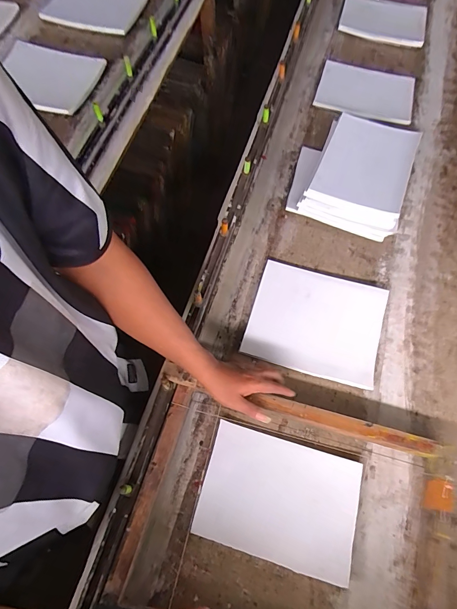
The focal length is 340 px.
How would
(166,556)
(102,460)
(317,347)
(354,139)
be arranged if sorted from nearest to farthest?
(102,460) < (166,556) < (317,347) < (354,139)

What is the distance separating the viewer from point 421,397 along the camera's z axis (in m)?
0.644

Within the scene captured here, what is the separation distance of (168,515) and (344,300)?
0.546 meters

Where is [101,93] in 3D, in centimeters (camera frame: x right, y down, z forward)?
(-33.7, -54.7, 101.6)

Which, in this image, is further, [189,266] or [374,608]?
[189,266]

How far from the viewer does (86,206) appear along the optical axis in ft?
1.104

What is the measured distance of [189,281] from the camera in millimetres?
1599

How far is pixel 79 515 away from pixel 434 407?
0.647 metres

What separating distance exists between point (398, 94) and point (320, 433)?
3.159 feet

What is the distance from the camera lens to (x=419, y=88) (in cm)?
103.7

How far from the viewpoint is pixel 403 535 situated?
523mm

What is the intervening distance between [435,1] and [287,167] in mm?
791

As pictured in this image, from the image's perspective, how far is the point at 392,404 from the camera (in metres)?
0.642

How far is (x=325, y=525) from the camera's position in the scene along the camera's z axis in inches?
20.26

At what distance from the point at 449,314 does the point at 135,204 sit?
1043 mm

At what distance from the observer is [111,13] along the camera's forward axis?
1.107 metres

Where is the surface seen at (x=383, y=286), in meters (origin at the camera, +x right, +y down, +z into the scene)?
(0.349, -0.033, 0.767)

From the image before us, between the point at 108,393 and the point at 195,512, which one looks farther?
the point at 195,512

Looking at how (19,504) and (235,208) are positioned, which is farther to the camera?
(235,208)

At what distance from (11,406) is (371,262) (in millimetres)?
746

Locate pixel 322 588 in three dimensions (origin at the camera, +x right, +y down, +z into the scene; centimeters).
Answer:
(15.4, 46.6, 48.5)

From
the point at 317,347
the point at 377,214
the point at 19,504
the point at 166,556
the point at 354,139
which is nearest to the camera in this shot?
the point at 19,504

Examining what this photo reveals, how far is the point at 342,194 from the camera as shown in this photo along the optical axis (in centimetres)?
78.1
